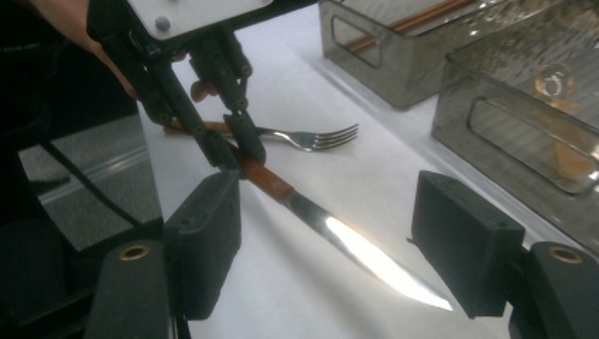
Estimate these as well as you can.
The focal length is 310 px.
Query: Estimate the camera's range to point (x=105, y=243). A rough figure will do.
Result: 15 in.
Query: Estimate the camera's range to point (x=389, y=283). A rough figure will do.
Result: 8 in.
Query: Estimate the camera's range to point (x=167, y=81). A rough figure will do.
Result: 7 in.
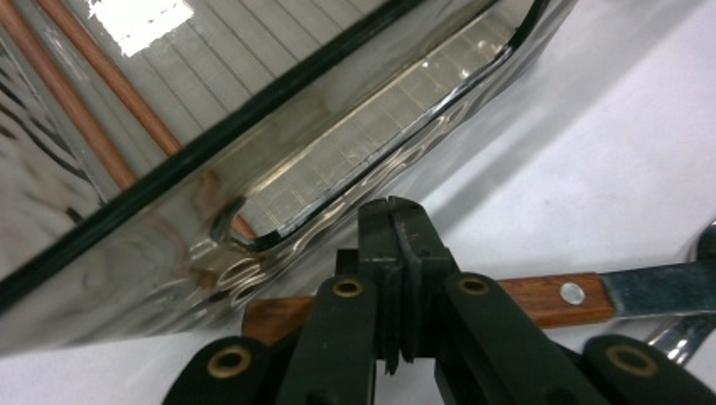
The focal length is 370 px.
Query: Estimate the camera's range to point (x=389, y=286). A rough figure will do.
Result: 3 in.
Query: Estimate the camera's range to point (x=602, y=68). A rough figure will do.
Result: 5 in.
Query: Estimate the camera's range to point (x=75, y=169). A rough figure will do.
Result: 5 in.
